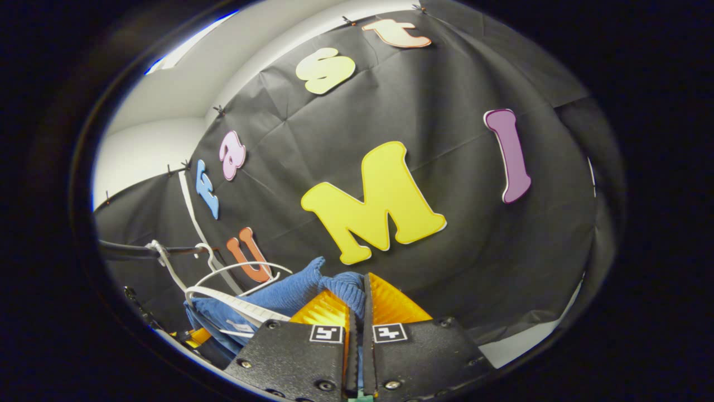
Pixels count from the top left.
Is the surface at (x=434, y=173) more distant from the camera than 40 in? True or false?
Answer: False.
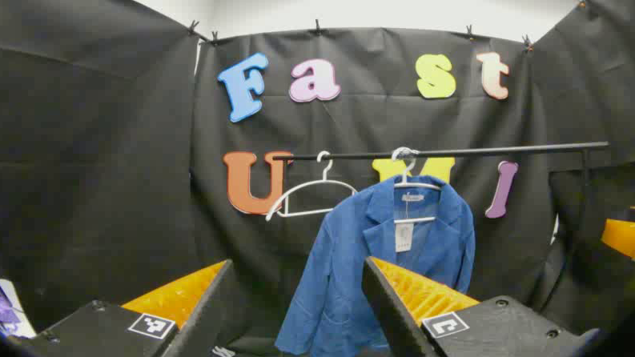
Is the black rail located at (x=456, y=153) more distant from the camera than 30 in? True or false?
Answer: False.
